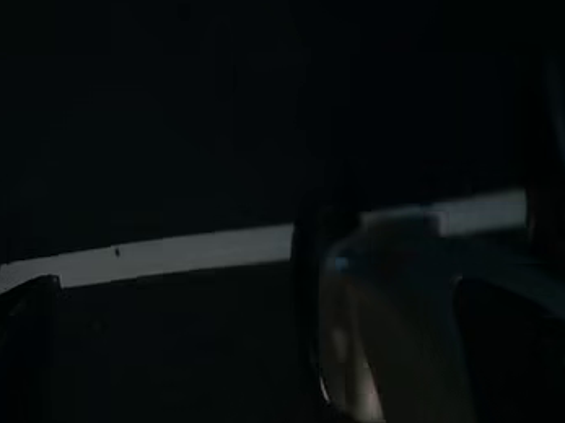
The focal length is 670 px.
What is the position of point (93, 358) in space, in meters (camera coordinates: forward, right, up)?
(0.582, -0.171, -0.133)

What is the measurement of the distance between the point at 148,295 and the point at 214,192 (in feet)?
0.355

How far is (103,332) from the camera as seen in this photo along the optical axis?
1.896 feet

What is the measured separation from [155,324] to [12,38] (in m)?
0.269

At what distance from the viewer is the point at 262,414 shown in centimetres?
59.4

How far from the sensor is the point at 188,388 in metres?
0.589

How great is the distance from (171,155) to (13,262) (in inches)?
6.72

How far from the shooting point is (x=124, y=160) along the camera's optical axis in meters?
0.547

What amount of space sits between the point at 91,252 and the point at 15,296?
0.487 meters

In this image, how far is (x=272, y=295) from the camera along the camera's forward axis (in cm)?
57.5

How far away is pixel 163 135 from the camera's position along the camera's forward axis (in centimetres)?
54.4

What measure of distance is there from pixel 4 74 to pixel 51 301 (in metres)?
0.482

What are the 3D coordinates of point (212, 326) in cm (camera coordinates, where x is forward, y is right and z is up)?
(57.9, -6.2, -10.1)

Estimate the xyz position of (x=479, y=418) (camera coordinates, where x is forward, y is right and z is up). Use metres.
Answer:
(0.105, 0.030, -0.032)

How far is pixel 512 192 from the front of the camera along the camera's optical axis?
1.874 ft

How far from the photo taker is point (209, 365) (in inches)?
23.04

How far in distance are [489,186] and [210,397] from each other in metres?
0.303

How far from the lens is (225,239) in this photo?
565mm
